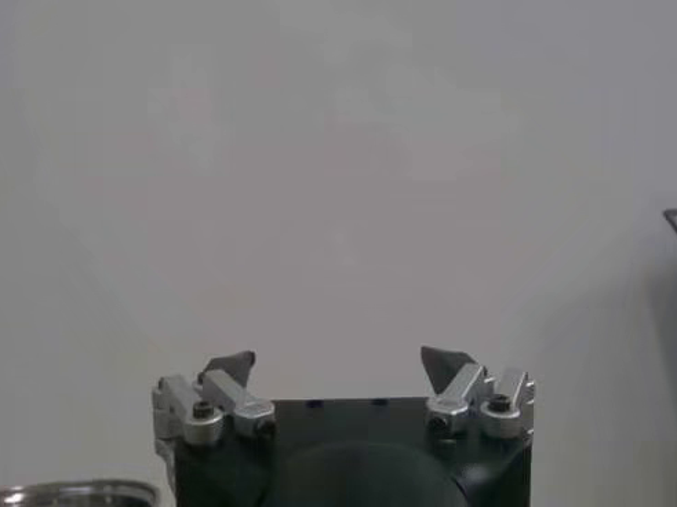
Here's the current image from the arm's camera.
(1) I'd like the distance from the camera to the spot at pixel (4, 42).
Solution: 0.659 metres.
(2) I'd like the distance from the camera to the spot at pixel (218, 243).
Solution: 0.616 metres.
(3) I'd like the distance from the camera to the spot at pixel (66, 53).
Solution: 0.656 metres.
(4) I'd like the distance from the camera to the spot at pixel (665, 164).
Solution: 0.637 metres.
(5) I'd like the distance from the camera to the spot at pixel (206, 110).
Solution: 0.642 metres.
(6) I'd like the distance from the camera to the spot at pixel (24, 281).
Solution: 0.610 metres.
